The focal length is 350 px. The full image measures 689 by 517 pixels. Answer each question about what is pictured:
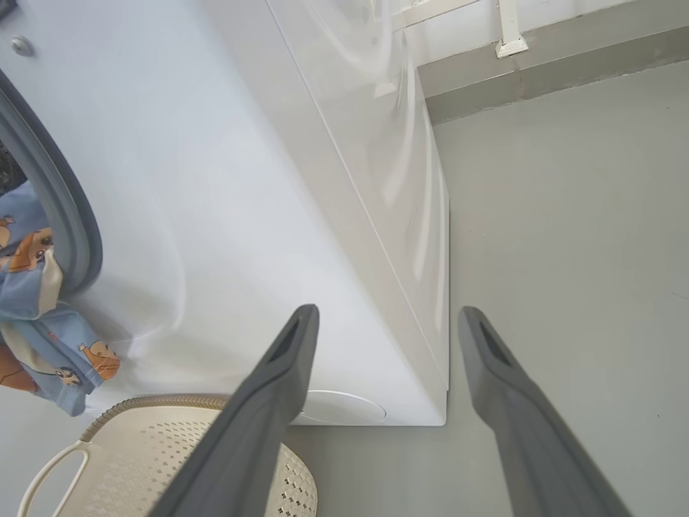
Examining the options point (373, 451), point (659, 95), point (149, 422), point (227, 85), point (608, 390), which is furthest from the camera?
point (659, 95)

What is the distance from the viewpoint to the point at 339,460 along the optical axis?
40.7 centimetres

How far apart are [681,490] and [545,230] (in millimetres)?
341

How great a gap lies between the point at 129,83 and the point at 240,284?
0.402ft

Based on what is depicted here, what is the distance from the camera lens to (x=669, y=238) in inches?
16.00

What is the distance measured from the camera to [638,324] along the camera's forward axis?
1.170 feet

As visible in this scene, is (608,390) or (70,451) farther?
(70,451)

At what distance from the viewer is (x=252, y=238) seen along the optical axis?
0.20 meters

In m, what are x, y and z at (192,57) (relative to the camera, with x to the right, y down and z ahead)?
(-0.055, -0.073, 0.133)

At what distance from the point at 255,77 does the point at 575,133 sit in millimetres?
695

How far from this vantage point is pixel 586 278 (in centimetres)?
42.2

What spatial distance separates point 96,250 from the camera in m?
0.27

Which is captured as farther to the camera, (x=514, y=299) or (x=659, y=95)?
(x=659, y=95)

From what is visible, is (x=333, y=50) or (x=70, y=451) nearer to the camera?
(x=333, y=50)

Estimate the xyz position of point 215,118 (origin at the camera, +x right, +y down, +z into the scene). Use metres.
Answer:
(-0.052, -0.057, 0.149)

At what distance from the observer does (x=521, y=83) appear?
2.442 ft

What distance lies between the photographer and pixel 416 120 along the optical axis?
425 millimetres

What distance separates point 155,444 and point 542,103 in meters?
0.93

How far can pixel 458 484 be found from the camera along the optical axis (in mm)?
337

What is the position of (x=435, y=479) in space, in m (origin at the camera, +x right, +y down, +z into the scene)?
(0.092, 0.224, 0.349)

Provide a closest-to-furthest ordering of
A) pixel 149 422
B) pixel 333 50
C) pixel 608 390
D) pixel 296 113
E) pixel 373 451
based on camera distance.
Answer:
pixel 296 113 → pixel 333 50 → pixel 608 390 → pixel 373 451 → pixel 149 422

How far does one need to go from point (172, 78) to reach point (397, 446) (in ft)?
1.29

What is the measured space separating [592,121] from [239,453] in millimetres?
807
